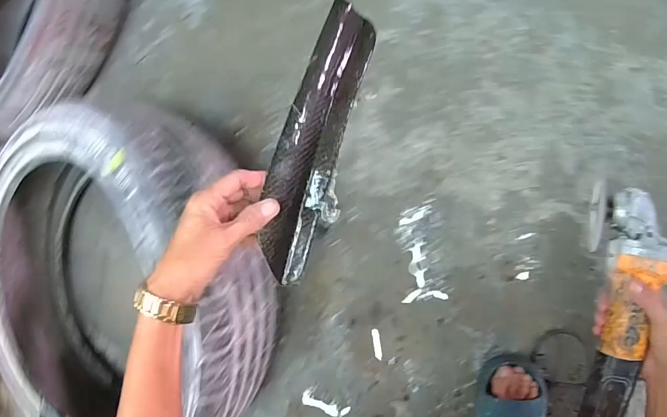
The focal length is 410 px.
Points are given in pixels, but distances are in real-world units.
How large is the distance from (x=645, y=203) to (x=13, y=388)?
1.082 m

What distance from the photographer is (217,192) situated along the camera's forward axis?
1.140 ft

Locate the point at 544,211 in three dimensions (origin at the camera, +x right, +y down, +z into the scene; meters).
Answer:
(0.316, -0.004, 0.563)

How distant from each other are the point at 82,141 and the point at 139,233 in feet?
0.575

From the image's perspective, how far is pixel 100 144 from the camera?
1.606 feet

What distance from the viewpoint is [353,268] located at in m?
0.644

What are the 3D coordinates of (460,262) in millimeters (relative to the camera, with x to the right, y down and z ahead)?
(190, 77, 597)

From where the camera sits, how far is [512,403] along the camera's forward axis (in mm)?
518

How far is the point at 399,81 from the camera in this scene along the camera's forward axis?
61.0 centimetres

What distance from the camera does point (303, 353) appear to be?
0.673 metres

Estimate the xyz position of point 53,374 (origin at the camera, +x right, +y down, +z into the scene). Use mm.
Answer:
(-676, 371, 762)

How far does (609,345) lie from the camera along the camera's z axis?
335 mm

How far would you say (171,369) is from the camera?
1.053 feet

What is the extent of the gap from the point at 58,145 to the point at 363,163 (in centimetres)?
48.0

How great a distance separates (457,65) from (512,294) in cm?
35.8

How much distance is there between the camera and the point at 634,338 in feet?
1.042
